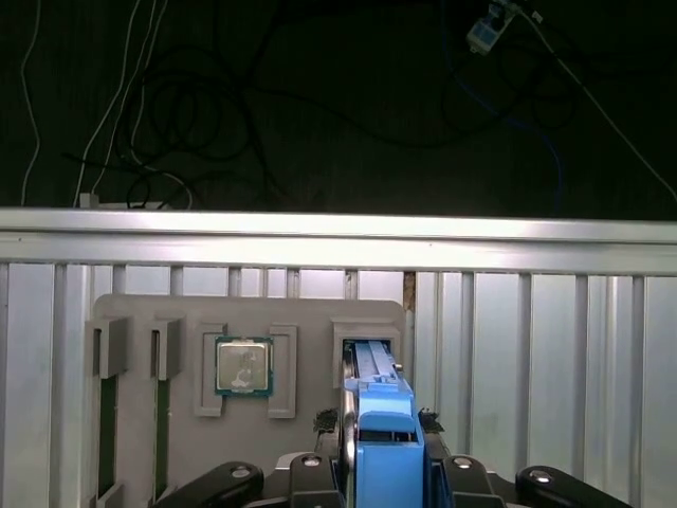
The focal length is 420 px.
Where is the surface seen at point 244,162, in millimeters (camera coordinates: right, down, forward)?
(-250, -258, 1117)

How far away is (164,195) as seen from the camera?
1120 mm

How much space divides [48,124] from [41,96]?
78 mm

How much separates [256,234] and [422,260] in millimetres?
115

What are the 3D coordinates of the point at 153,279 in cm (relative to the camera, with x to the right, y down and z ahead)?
(-12.6, 1.4, 28.4)

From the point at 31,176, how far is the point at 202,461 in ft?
3.910

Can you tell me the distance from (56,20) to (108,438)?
1313 millimetres

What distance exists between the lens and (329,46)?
3.642 feet

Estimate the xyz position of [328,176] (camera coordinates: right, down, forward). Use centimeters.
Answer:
(-2.7, -22.1, 111.6)

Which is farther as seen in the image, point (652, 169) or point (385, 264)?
point (652, 169)

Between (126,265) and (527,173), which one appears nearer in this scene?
(126,265)

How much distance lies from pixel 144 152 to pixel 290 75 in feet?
1.459

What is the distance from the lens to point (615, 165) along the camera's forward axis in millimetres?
1125

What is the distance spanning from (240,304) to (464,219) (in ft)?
0.533

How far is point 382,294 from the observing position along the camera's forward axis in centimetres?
28.7

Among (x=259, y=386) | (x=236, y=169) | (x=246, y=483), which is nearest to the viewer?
(x=246, y=483)

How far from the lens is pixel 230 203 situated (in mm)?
1118

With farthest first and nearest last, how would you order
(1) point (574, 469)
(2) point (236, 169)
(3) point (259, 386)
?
(2) point (236, 169) → (1) point (574, 469) → (3) point (259, 386)

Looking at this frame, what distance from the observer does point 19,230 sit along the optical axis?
0.283 metres

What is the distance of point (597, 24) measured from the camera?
3.671 feet

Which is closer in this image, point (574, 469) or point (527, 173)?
point (574, 469)

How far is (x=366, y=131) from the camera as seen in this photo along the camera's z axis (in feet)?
3.662

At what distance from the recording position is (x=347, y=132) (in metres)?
1.116
